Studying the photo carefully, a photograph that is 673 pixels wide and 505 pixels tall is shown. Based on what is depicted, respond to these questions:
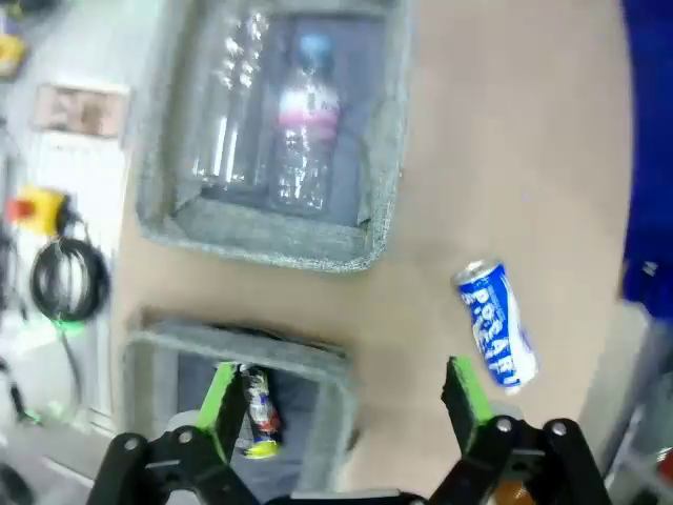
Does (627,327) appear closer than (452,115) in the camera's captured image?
No

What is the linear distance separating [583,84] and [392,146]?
309 mm

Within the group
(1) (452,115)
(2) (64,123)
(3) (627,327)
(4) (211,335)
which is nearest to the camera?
(4) (211,335)

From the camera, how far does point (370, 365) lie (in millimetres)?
387

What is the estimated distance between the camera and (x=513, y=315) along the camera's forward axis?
1.097ft

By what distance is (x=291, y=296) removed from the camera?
1.254 feet

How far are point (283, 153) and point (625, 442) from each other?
74.44 inches

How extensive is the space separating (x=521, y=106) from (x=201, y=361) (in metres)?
0.450

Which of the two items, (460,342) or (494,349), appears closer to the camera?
(494,349)

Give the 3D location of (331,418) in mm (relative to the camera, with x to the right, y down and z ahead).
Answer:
(-5, 167, 379)

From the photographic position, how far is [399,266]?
0.379 meters

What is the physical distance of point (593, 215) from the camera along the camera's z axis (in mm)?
371

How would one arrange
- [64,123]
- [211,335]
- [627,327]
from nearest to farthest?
[211,335] → [64,123] → [627,327]

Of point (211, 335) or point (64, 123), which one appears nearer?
point (211, 335)

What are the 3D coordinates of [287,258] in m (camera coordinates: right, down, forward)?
(-0.036, -0.002, 0.281)

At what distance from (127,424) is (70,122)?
42.6 centimetres

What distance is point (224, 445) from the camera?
10.9 cm

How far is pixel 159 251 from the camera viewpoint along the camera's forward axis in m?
0.383

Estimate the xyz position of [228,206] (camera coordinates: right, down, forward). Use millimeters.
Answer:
(-107, -53, 366)

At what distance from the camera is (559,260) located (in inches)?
14.83

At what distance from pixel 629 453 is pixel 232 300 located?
1.909m

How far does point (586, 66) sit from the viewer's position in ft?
1.168

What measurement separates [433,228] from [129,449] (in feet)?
1.120
